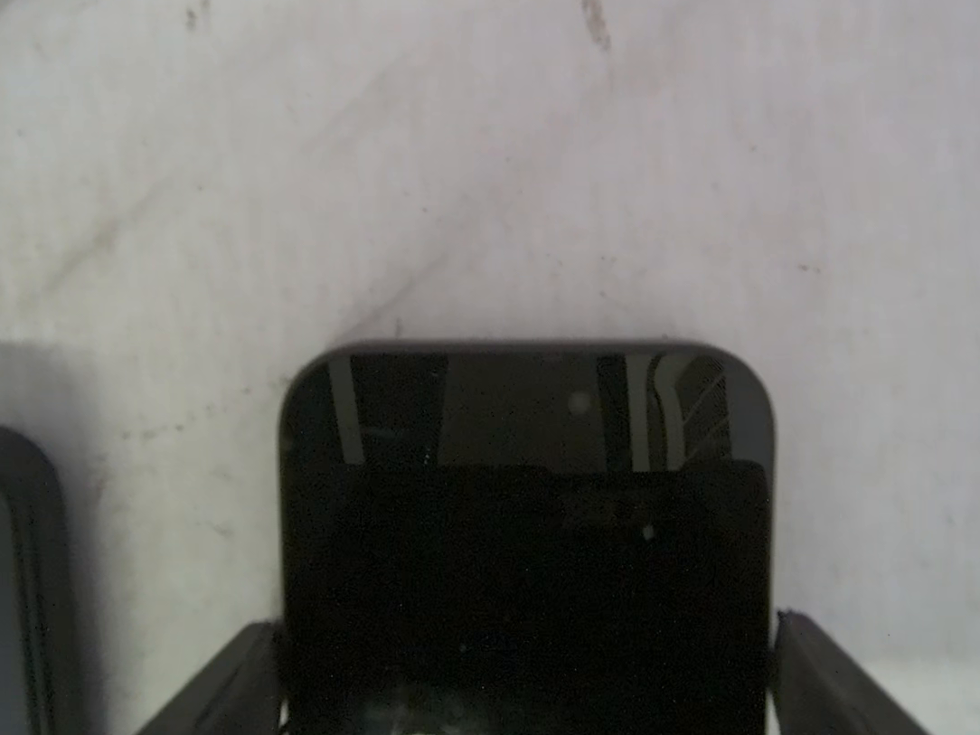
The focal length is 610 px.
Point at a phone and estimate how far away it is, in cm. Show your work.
Location: (528, 513)
Endpoints: (285, 603), (768, 603)
Apparent span = 768 - 285 = 483 px
Physical span ≈ 7.1 cm
Depth = focal length · physical span / apparent span = 610 · 7.1 / 483 = 9.0 cm
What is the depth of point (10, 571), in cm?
8.7
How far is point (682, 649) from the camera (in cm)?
9.0
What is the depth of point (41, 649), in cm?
8.8
